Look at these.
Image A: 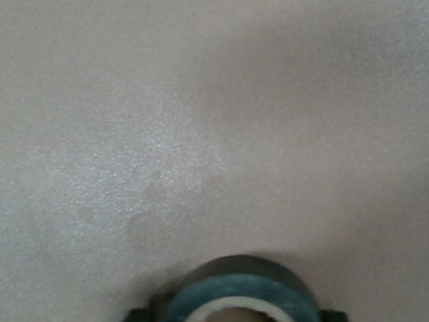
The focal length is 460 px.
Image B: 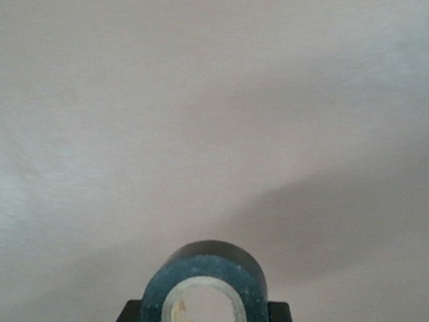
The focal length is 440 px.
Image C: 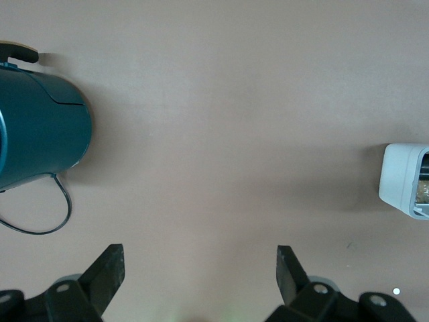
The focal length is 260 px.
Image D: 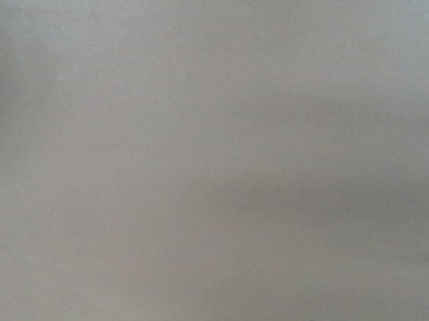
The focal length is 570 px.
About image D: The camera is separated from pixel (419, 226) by 25.4 inches.
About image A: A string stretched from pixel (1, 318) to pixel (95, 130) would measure 2.9 inches.
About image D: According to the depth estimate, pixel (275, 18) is 23.3 inches from the camera.
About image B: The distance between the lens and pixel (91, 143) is 9.7 inches.
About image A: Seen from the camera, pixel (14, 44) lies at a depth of 6.1 inches.
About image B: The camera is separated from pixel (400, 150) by 9.7 inches.
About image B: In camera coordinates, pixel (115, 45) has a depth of 9.6 inches.
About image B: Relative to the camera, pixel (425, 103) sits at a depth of 9.7 inches.
